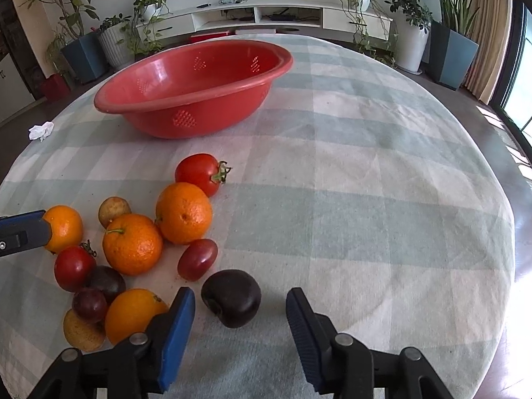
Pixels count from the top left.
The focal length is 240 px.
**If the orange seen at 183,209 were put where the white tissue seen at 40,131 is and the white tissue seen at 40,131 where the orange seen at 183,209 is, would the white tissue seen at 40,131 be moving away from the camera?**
no

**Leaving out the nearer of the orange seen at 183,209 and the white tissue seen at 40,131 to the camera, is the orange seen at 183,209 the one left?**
no

